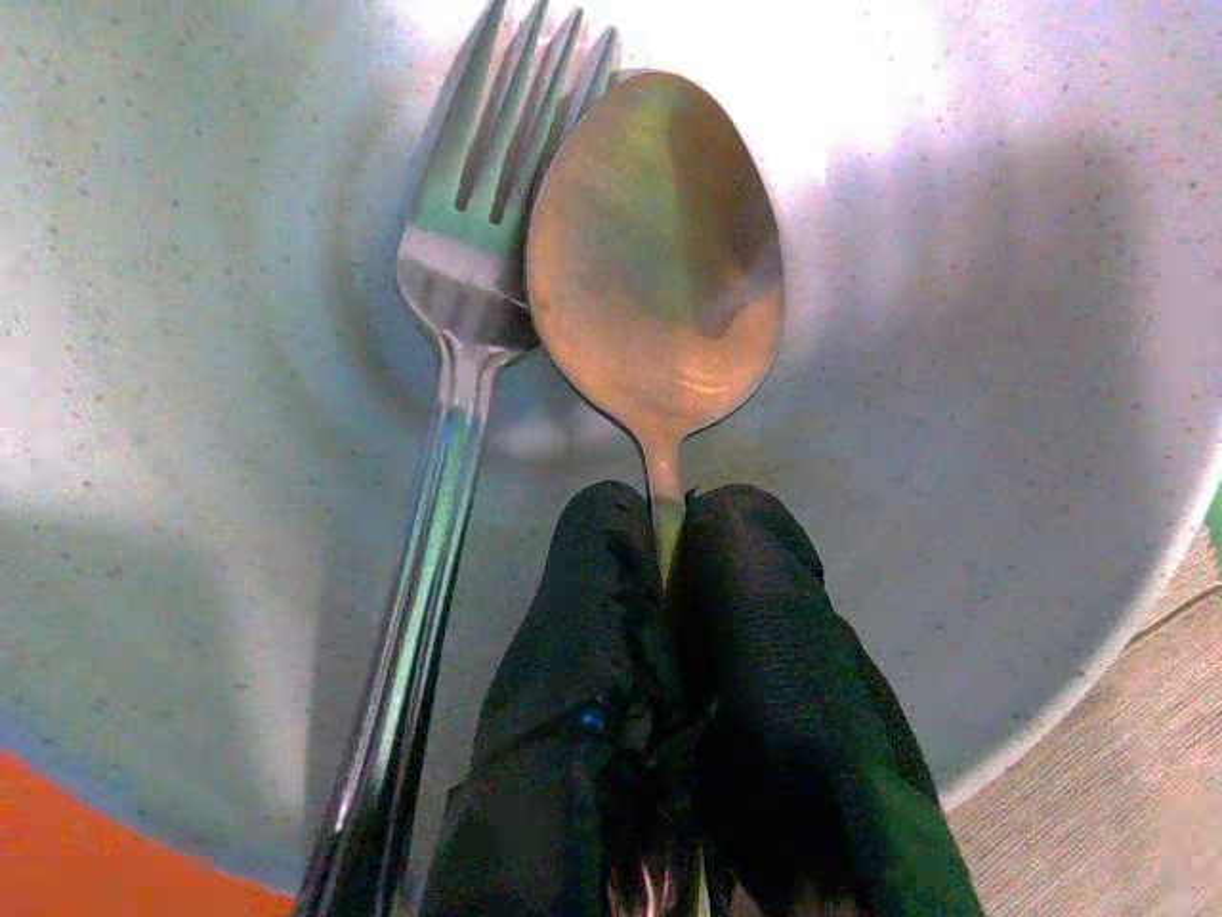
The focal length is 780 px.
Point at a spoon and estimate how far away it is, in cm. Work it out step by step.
Location: (653, 247)
Endpoints: (559, 370), (782, 256)
Apparent size = sqrt((782 - 559)^2 + (370 - 256)^2) = 250 px
Actual size: about 3.7 cm
Depth = focal length * actual size / apparent size = 780 * 3.7 / 250 = 11.5 cm
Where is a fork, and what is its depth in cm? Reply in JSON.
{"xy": [459, 325], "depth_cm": 10.6}
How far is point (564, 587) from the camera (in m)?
0.074
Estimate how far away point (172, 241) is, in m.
0.095
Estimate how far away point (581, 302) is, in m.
0.105
